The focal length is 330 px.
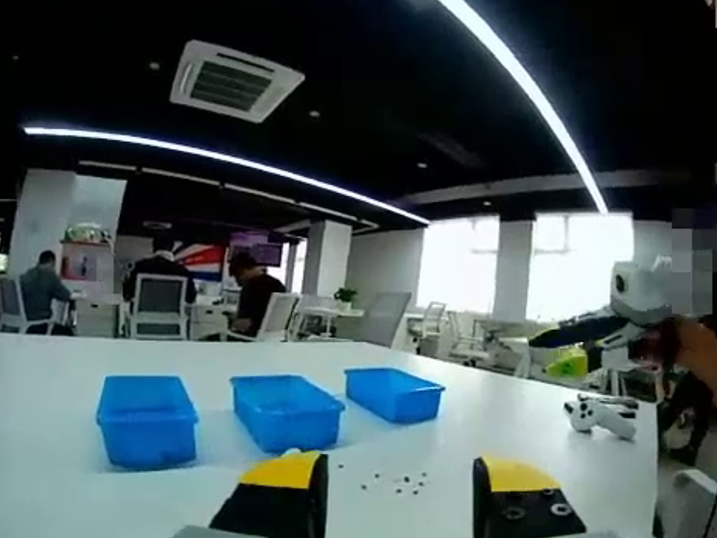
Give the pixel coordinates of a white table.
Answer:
[8, 434]

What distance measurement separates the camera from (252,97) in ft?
7.48

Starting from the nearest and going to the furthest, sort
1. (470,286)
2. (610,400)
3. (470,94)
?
(610,400) < (470,94) < (470,286)

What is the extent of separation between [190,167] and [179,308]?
8.479ft

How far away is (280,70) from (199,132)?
1573 mm

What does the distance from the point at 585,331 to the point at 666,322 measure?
116 mm

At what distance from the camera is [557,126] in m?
2.14

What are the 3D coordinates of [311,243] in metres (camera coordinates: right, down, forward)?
(-0.786, -0.436, 5.483)

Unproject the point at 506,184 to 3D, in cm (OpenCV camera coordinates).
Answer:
(179.7, -109.5, 368.5)

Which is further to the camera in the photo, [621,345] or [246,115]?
[246,115]

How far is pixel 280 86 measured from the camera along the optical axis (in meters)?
2.15

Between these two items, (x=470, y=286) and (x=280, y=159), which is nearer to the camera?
(x=280, y=159)

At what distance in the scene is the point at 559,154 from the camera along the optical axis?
2859mm

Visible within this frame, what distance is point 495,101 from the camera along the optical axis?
7.633 ft

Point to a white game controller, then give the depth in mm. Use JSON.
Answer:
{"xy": [601, 412], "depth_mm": 411}

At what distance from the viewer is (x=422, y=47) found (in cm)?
186.8

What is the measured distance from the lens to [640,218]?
3193 millimetres

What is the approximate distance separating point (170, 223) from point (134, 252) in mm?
794

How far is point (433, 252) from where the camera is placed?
16.823 feet
